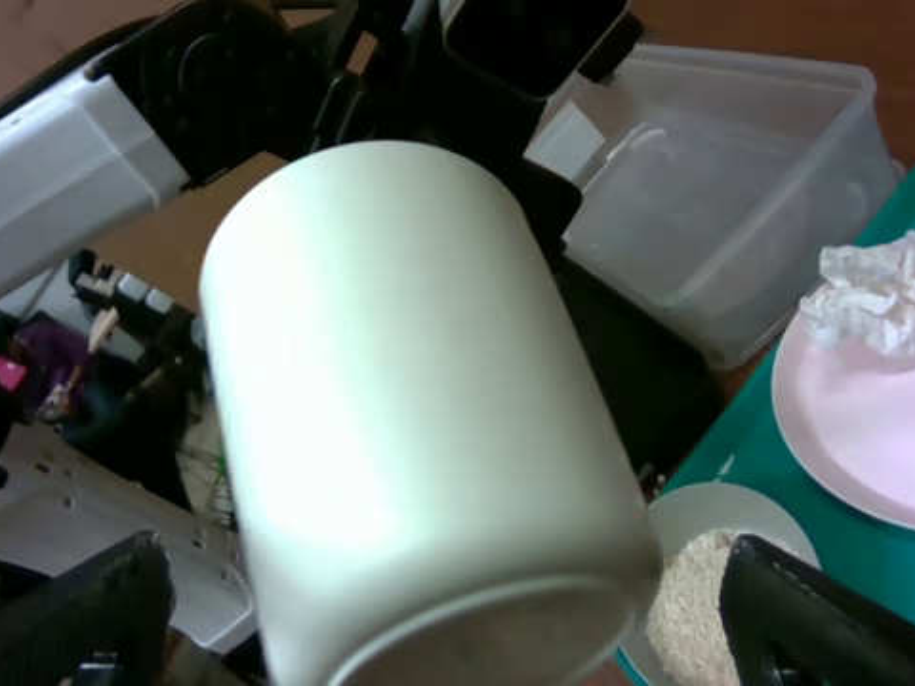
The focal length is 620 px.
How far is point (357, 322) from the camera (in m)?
0.10
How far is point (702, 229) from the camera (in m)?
0.52
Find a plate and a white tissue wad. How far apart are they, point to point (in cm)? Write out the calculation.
Plate: at (862, 406), depth ≈ 36.1 cm
White tissue wad: at (883, 298), depth ≈ 34.4 cm
Gap in the image plane ≈ 6.3 cm
Depth gap = 36.1 - 34.4 = 1.7 cm
Straight-line distance = sqrt(gap in the image plane^2 + depth gap^2) = sqrt(6.3^2 + 1.7^2) = 6.5 cm
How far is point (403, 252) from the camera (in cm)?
10.1
